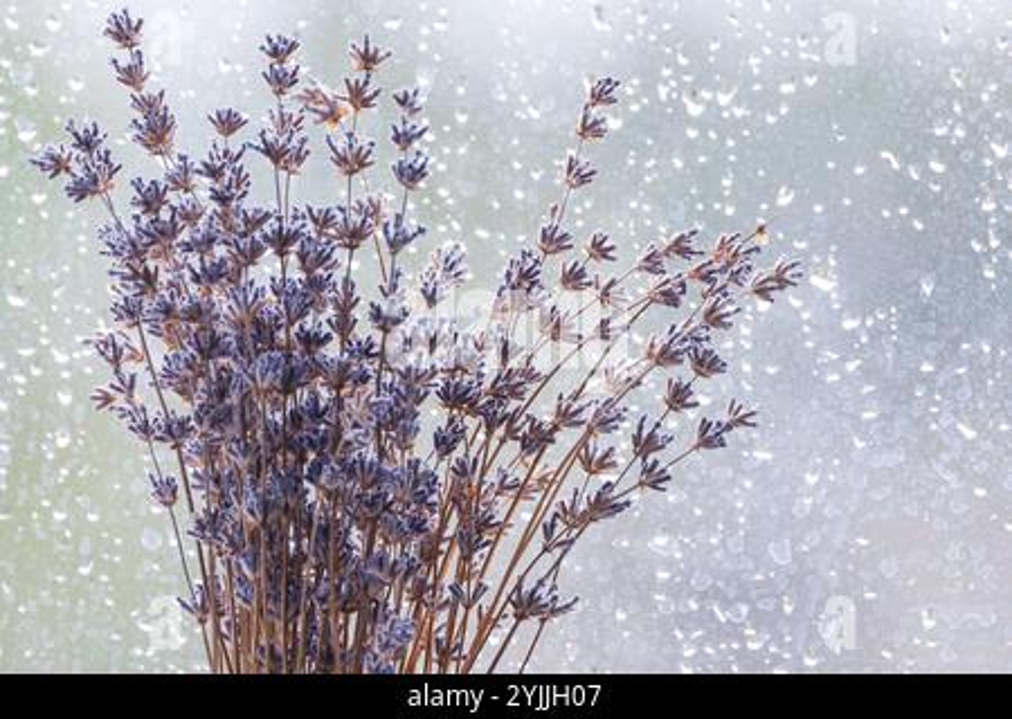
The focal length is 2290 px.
object width the dried lavender bouquet located at (378, 383) - 20.3 centimetres
the dried lavender bouquet located at (378, 383) camera range - 65.9 centimetres
